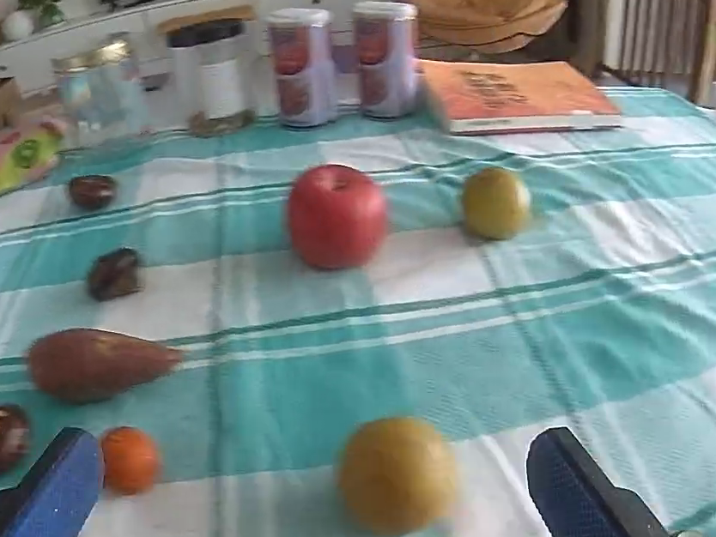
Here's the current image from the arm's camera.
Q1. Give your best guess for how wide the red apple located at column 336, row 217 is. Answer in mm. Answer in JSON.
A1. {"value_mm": 63}

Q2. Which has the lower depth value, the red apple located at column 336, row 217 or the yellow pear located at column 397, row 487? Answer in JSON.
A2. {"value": "yellow pear"}

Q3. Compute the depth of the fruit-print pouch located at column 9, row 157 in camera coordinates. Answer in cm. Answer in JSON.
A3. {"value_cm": 48.5}

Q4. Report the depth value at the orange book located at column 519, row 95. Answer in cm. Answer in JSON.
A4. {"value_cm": 50.4}

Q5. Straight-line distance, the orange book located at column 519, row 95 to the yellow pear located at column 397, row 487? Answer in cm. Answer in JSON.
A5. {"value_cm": 46.1}

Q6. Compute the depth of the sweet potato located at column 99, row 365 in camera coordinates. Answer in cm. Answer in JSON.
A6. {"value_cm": 25.1}

